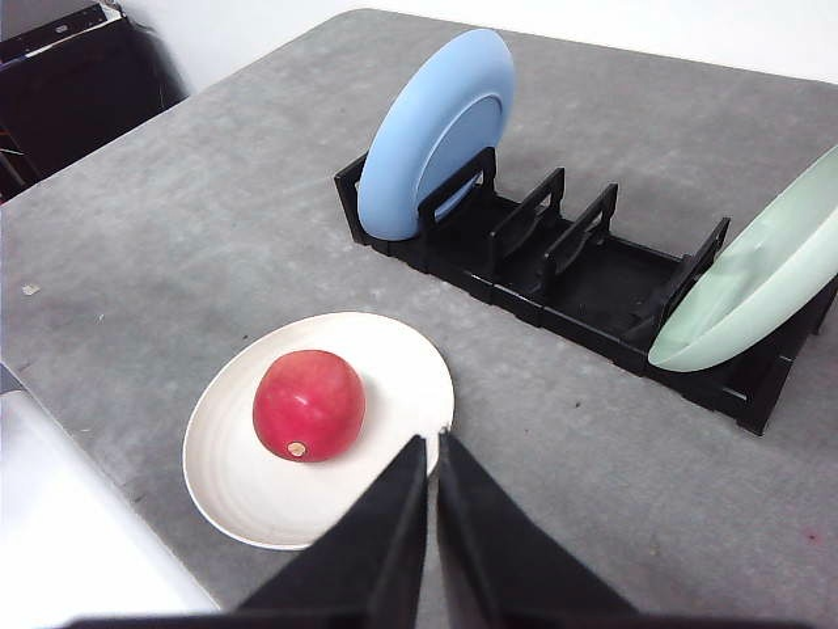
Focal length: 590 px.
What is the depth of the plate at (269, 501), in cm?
42.1
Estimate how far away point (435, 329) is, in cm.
51.3
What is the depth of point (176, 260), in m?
0.64
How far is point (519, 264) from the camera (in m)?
0.53
